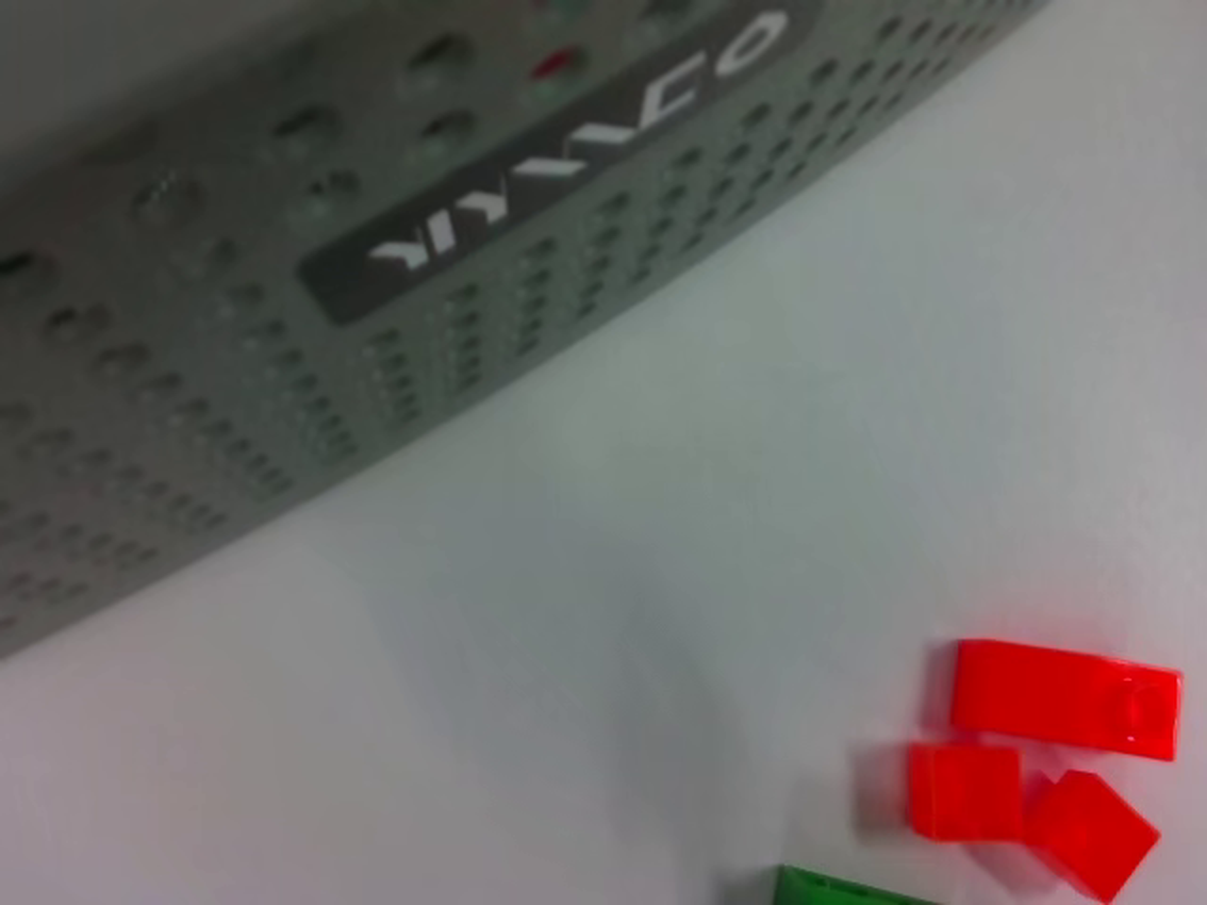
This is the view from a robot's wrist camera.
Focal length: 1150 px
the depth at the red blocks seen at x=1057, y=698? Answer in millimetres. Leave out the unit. 195
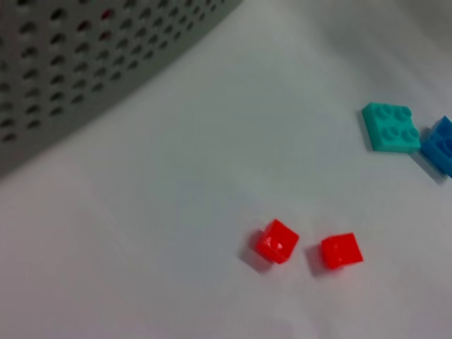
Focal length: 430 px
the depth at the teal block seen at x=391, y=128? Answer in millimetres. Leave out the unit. 277
